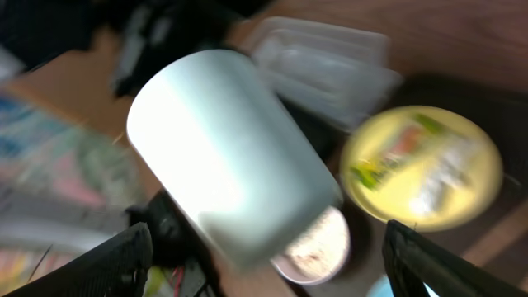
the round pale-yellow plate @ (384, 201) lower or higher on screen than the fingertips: higher
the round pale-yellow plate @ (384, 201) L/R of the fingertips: right
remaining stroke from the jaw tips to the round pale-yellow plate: 0.247 m
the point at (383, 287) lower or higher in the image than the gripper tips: lower
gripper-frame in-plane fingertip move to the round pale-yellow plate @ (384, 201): 0.175 m right and 0.160 m down
